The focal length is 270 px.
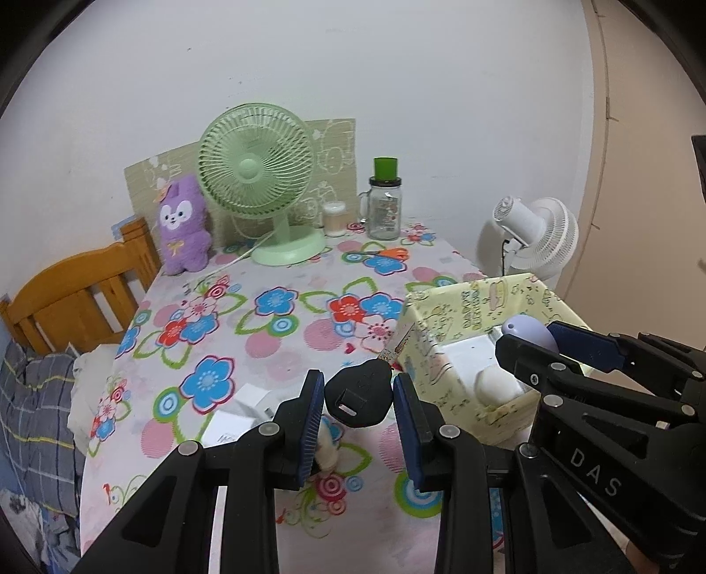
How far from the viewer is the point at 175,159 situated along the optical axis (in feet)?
1.528

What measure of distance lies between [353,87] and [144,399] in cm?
74.6

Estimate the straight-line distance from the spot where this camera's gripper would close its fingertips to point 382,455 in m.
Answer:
0.156

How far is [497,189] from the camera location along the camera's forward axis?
75.7cm

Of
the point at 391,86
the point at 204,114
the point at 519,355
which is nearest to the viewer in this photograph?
the point at 519,355

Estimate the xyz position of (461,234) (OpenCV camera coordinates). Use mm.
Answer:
(351, -247, 831)

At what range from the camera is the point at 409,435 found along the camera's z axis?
0.263 ft

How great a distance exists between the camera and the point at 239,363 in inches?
13.16

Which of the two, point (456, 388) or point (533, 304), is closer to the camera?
point (456, 388)

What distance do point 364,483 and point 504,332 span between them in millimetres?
185

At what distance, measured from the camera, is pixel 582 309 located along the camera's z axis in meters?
0.965

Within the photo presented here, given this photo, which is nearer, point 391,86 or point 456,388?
point 456,388

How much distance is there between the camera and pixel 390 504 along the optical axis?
0.197 metres

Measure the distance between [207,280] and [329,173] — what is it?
1.266 ft

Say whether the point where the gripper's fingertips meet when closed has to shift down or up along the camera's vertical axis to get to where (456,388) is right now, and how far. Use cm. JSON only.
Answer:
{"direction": "down", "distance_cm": 2.5}

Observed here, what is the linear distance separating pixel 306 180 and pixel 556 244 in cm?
67.4

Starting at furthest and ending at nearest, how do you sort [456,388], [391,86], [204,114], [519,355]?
[391,86], [204,114], [456,388], [519,355]

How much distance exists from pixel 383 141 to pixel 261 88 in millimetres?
336

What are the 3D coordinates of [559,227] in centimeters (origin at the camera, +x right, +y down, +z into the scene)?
(58.3, -23.4, 59.3)

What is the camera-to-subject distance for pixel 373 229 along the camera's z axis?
60.2 centimetres

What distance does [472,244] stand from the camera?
34.19 inches

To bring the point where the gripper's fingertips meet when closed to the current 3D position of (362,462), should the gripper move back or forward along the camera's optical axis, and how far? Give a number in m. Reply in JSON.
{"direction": "forward", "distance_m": 0.103}

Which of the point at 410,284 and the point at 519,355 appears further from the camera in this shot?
the point at 410,284

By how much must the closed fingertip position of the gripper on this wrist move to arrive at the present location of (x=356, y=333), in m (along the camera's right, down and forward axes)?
(0.001, -0.001, 0.245)

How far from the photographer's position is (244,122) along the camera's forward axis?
12.96 inches

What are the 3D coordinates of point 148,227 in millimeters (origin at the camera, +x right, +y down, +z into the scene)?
(-539, -212, 529)

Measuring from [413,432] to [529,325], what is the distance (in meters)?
0.104
